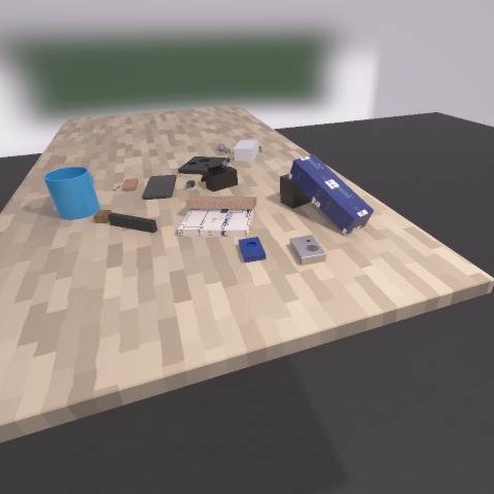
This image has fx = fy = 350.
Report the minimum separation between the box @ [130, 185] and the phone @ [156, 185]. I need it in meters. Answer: approx. 0.025 meters
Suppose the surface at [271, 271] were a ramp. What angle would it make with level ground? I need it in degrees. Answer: approx. 0 degrees
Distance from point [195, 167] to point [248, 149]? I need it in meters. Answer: approx. 0.170 meters
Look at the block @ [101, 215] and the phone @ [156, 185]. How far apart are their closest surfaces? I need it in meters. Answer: approx. 0.096 meters
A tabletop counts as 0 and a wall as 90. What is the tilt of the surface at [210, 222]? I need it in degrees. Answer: approx. 0 degrees
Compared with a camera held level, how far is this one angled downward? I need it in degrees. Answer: approx. 32 degrees
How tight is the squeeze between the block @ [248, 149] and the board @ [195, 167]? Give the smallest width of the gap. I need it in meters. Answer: approx. 0.016 meters
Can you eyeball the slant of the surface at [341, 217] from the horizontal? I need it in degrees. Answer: approx. 90 degrees
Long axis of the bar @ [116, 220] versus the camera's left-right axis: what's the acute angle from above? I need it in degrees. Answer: approx. 24 degrees
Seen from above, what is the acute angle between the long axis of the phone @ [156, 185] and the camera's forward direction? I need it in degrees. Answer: approx. 3 degrees
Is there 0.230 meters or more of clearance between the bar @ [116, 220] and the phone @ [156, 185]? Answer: nope
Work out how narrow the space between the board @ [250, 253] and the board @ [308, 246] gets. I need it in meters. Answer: approx. 0.053 meters
